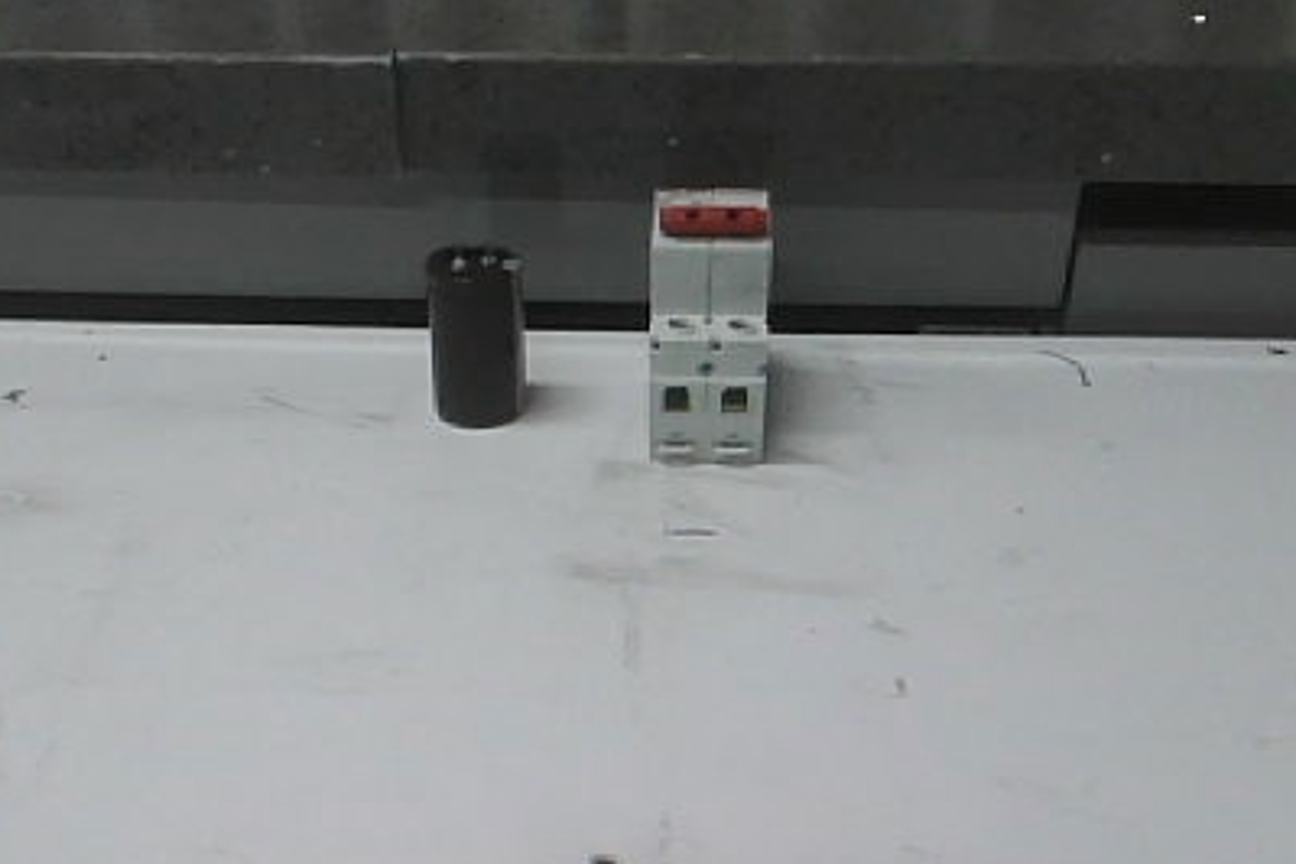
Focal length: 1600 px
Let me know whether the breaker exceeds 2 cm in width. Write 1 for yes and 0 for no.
1
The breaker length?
8.0 cm
